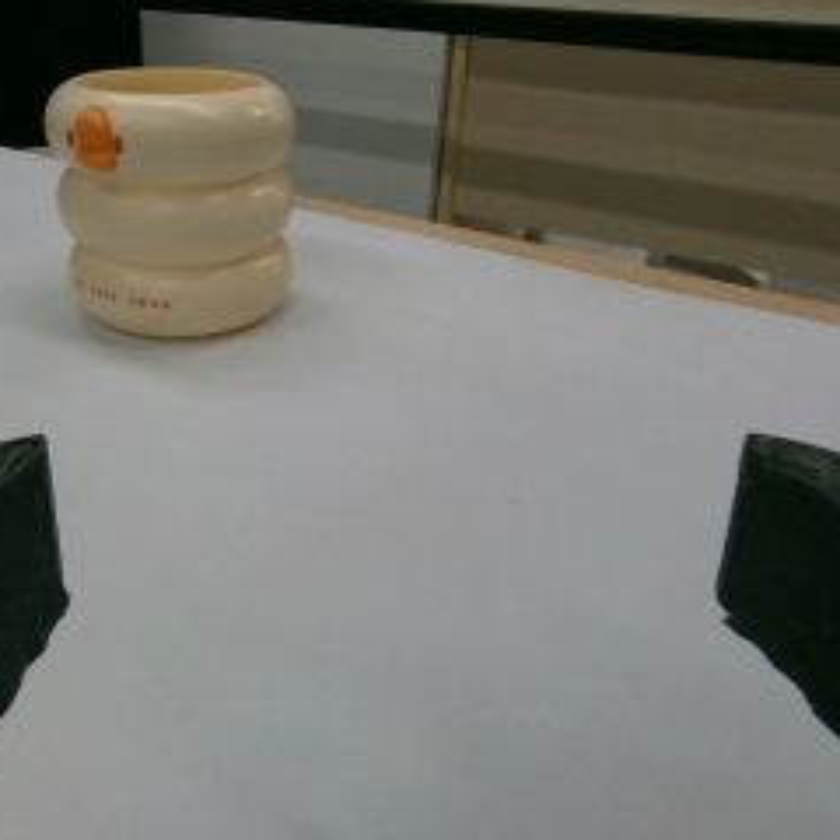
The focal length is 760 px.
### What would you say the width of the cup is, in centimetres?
9.7 cm.

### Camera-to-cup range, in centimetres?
29.5 cm.

